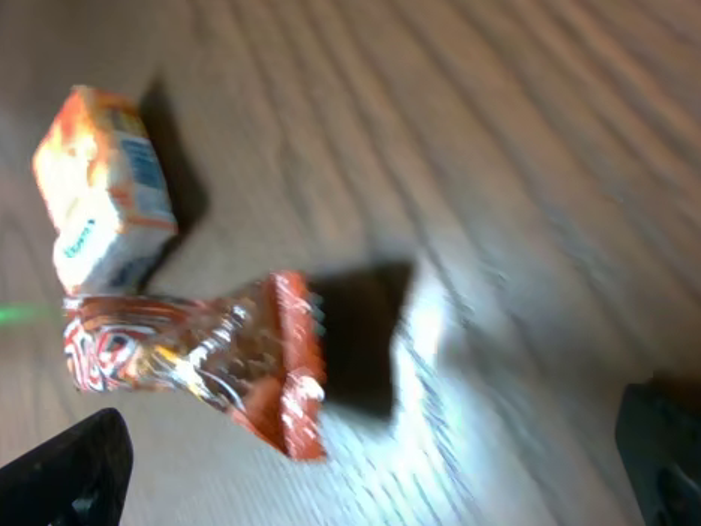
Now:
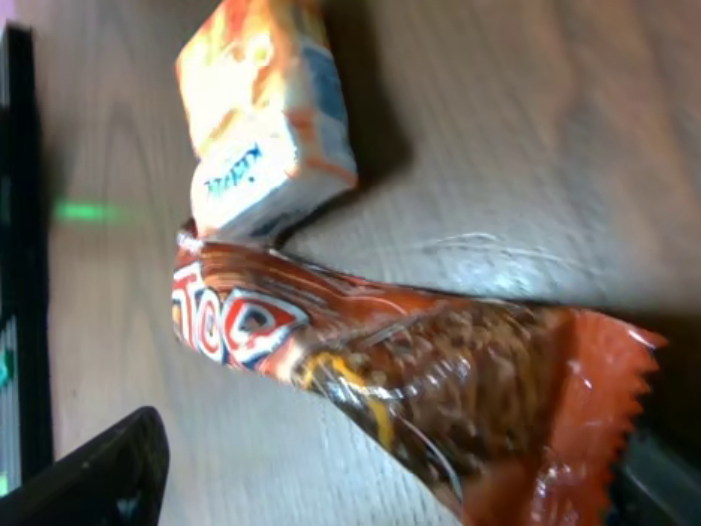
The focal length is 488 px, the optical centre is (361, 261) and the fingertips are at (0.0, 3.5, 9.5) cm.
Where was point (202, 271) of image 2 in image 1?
[81, 321]
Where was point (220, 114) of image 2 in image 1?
[70, 198]
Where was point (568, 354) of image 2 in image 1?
[276, 298]
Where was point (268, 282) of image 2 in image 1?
[131, 316]
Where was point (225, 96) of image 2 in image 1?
[70, 185]
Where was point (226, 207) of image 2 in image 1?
[83, 266]
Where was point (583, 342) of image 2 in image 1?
[279, 287]
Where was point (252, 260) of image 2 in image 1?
[119, 304]
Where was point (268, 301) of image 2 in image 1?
[128, 328]
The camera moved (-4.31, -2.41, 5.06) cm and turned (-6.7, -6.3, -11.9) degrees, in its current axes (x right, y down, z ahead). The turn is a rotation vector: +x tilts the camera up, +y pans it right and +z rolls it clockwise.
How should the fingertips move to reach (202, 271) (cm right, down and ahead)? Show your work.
Same point in image 1: (81, 321)
Lens distortion: small
With the camera's turn undone = (81, 321) rotated by (6.7, 6.3, 11.9) degrees = (148, 212)
Disparity in y = 212 - 271 = -59 px
Pixels from centre = 212 - 261 = -49 px
Depth = (focal length * move down - pixels from centre * move ahead) / disparity = (488 * (-2.41) - (-49) * 5.06) / (-59) = (-1176.08 - (-247.94)) / (-59) = -928.14 / (-59) = 15.7 cm
Right of the camera = (x - centre x) * depth / focal length = (202 - 361) * 15.7 / 488 = -5.1 cm
Down from the camera = (y - centre y) * depth / focal length = (271 - 261) * 15.7 / 488 = 0.3 cm
From the fingertips = (right, down, depth) - fingertips = (-5.1, 0.3, 15.7) - (0.0, 3.5, 9.5) = (-5.1, -3.2, 6.2) cm
If I closed now, would that point be between the fingertips? no
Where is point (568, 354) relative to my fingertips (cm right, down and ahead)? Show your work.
Same point in image 1: (276, 298)
Lens distortion: small
With the camera's turn undone = (276, 298) rotated by (6.7, 6.3, 11.9) degrees = (330, 229)
Disparity in x = 330 - 568 = -238 px
Pixels from centre = 330 - 361 = -31 px
Depth = (focal length * move right - pixels from centre * move ahead) / disparity = (488 * (-4.31) - (-31) * 5.06) / (-238) = (-2103.28 - (-156.86)) / (-238) = -1946.42 / (-238) = 8.2 cm
Right of the camera = (x - centre x) * depth / focal length = (568 - 361) * 8.2 / 488 = 3.5 cm
Down from the camera = (y - centre y) * depth / focal length = (354 - 261) * 8.2 / 488 = 1.6 cm
From the fingertips = (right, down, depth) - fingertips = (3.5, 1.6, 8.2) - (0.0, 3.5, 9.5) = (3.5, -1.9, -1.3) cm
If I closed now, would that point be between the fingertips? no
